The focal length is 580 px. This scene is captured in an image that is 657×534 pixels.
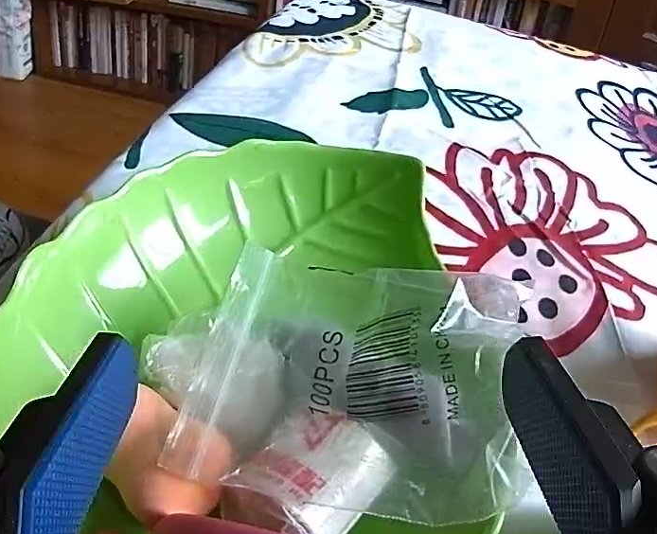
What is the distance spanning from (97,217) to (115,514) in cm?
11.2

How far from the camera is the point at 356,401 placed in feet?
0.58

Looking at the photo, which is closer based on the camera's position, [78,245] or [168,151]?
[78,245]

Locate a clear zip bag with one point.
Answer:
[392, 377]

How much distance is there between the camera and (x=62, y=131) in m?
1.52

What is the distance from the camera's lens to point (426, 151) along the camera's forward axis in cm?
34.2

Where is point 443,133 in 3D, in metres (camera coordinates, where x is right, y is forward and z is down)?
(0.074, 0.360, -0.084)

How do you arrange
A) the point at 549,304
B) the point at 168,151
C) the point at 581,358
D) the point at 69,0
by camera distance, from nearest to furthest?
the point at 581,358, the point at 549,304, the point at 168,151, the point at 69,0

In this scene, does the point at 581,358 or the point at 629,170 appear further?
the point at 629,170

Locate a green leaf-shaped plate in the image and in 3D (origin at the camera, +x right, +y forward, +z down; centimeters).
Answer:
(221, 206), at (-4.8, 25.7, -2.6)

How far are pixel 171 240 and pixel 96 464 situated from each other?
15.6 cm

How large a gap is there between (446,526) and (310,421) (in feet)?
0.17

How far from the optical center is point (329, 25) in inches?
18.32

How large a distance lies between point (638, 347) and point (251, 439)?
0.19 metres

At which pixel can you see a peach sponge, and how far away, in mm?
(174, 467), 155 mm

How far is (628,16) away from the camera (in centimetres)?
137.4

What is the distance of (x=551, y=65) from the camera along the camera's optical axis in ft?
1.52

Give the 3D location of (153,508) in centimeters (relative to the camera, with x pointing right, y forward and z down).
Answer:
(-4.9, 15.1, 7.0)

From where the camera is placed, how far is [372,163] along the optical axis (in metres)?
0.26

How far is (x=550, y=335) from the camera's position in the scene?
25.6 cm
